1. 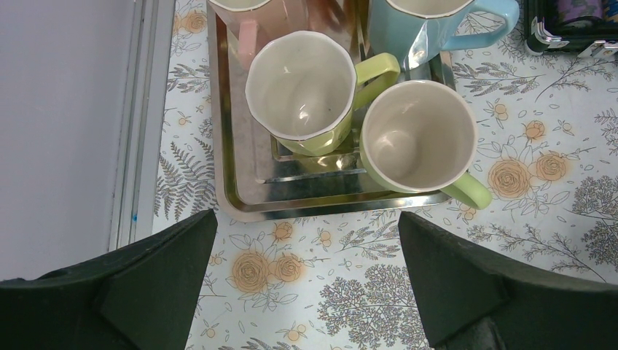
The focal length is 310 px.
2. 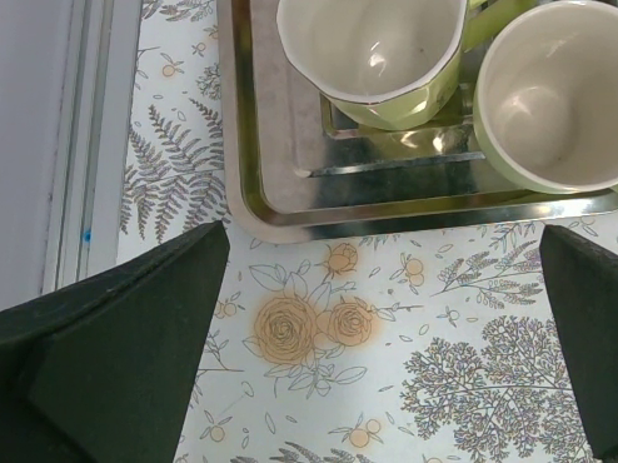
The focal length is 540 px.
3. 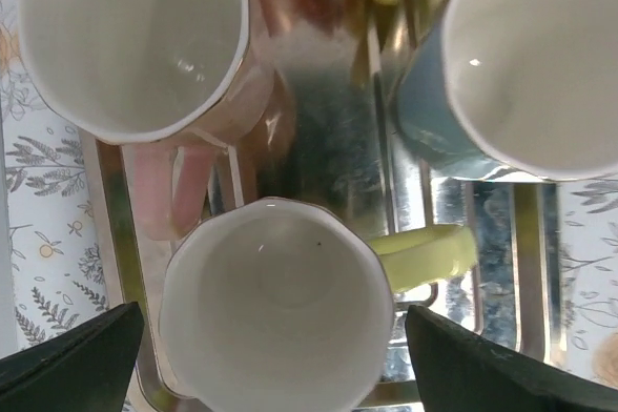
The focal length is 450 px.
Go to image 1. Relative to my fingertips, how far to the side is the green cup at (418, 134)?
The off-center distance of the green cup at (418, 134) from the gripper centerline is 11.0 centimeters to the right.
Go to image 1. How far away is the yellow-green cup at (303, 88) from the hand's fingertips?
The gap from the gripper tips to the yellow-green cup at (303, 88) is around 19.5 centimeters.
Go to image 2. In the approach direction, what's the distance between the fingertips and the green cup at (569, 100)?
Depth-wise, along the approach, the green cup at (569, 100) lies in front of the fingers by 15.3 centimeters.
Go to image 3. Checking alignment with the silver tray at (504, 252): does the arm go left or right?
Relative to my fingers, the silver tray at (504, 252) is on my right.
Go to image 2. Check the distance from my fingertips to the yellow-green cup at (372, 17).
Measured from the fingertips, the yellow-green cup at (372, 17) is 20.4 centimeters away.
